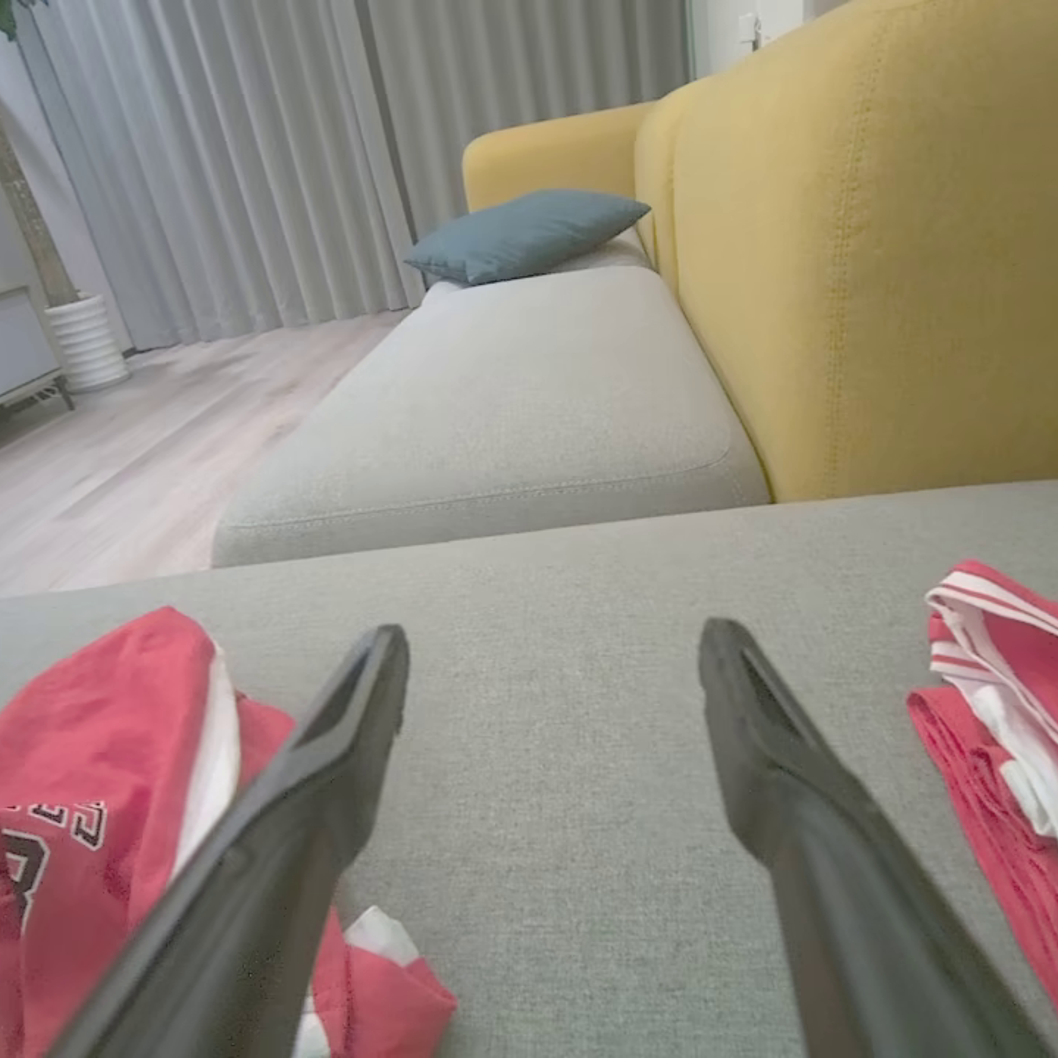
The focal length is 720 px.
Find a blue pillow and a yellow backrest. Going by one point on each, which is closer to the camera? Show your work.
Blue pillow: pixel (519, 237), depth ≈ 163.0 cm
Yellow backrest: pixel (944, 188), depth ≈ 46.8 cm
Comparison: 46.8 < 163.0
Closer to the camera: yellow backrest
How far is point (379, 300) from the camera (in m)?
3.73
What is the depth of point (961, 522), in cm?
42.5
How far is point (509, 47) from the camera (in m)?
3.15
